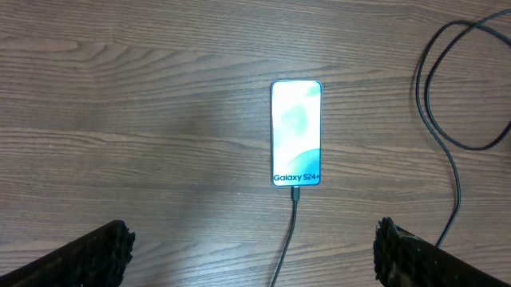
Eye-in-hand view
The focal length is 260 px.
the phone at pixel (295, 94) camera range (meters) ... 0.38
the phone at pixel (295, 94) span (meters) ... 0.16
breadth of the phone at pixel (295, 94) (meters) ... 0.07
